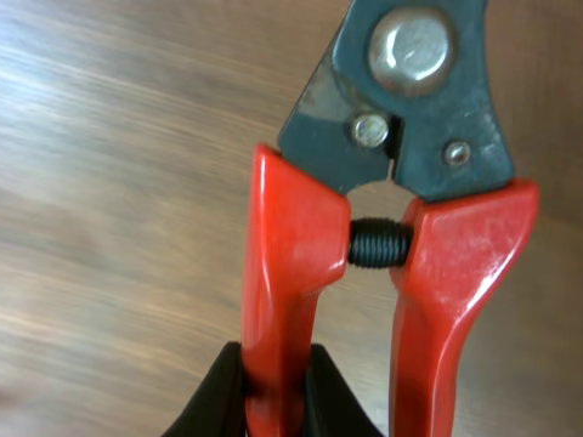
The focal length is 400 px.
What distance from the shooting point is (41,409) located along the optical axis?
0.225 m

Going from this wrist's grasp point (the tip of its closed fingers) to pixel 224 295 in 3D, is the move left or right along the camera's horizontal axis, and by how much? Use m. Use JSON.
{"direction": "left", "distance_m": 0.033}

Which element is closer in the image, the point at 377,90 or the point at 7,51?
the point at 377,90

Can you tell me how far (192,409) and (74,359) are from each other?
19.9 cm

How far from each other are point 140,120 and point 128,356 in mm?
132

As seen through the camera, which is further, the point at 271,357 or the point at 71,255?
the point at 71,255

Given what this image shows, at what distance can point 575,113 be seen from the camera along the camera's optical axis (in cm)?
20.3

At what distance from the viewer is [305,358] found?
82 millimetres

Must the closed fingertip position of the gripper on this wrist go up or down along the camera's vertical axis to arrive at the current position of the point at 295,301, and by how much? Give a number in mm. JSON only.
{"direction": "up", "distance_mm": 18}

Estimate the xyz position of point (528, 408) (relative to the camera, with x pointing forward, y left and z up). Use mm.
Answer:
(230, -136, -109)

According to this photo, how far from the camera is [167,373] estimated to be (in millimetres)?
222

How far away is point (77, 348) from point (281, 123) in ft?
0.560

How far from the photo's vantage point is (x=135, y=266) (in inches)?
8.33

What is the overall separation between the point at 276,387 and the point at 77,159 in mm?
176

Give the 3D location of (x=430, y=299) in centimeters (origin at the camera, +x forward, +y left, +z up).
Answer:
(8.3, -2.9, -1.7)

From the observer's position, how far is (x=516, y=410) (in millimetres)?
230

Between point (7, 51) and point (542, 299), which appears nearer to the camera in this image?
point (7, 51)

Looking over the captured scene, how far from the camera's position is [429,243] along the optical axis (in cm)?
8.2

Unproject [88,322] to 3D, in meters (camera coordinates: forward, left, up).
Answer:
(0.216, 0.115, -0.059)

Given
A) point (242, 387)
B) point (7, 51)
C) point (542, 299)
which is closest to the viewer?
point (242, 387)

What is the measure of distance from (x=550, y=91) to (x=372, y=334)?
0.509ft

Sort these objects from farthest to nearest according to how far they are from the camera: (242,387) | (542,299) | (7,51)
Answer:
(542,299) → (7,51) → (242,387)

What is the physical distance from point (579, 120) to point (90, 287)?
27.2 cm

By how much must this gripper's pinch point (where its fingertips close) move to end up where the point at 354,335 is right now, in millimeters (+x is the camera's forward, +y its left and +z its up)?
(126, -39, -31)

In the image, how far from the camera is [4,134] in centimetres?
19.8

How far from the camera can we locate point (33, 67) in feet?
0.633

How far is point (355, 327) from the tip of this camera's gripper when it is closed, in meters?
0.133
